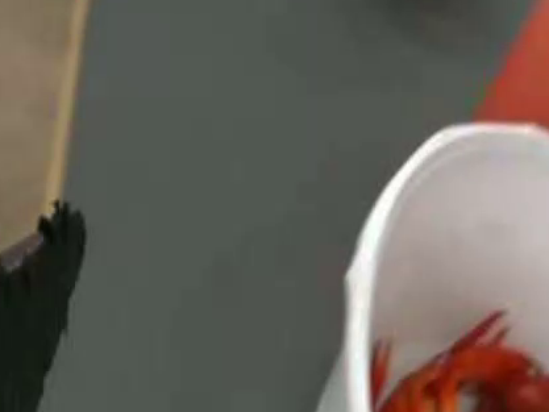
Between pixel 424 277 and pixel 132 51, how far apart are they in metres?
0.179

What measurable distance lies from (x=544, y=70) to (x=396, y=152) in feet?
0.303

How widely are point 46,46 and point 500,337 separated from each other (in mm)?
1261

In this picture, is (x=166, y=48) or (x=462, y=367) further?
(x=166, y=48)

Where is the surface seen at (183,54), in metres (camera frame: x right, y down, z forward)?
(-0.050, -0.063, 0.361)

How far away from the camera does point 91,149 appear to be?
30.0cm

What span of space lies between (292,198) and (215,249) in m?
0.056

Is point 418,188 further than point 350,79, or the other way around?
point 350,79

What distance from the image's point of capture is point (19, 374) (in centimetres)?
10.0

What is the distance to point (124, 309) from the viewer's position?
0.265 meters

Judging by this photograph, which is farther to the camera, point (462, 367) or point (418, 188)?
point (462, 367)

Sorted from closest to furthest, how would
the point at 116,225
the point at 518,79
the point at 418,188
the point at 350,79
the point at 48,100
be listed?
the point at 418,188
the point at 116,225
the point at 518,79
the point at 350,79
the point at 48,100

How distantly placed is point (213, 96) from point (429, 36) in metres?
0.200

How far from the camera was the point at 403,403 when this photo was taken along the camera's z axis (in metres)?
0.276

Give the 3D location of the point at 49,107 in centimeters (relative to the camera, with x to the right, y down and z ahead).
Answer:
(-44.7, -14.7, 129.4)

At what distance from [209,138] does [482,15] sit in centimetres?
29.7

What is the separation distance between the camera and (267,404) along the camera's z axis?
0.267m

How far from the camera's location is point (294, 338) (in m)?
0.290

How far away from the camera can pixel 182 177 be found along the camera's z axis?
314 mm

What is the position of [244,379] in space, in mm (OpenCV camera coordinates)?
(-13, 55, 270)

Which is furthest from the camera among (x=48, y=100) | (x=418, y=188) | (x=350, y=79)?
(x=48, y=100)

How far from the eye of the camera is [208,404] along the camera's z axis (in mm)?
257

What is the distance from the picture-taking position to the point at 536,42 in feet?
1.112
